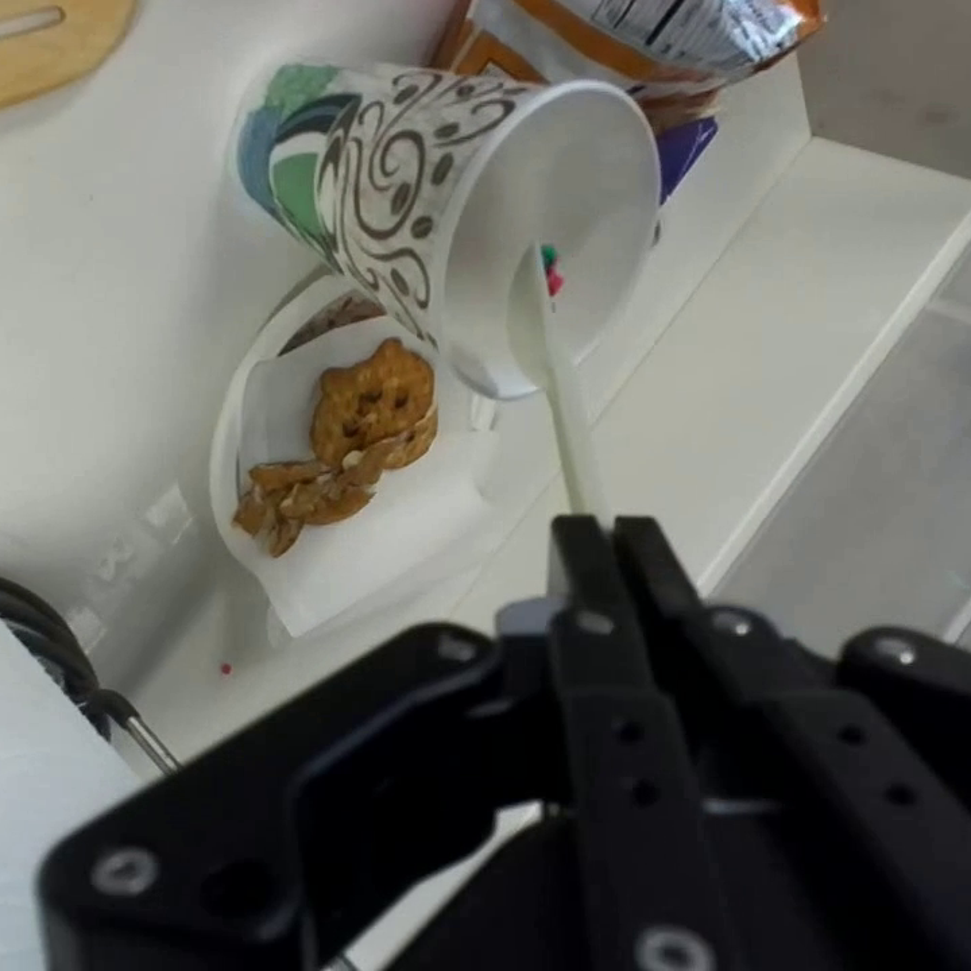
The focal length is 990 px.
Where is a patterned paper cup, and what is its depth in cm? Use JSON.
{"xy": [425, 170], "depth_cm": 24.5}
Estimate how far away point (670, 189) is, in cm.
39.7
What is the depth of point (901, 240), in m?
0.513
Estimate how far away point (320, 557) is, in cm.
40.4
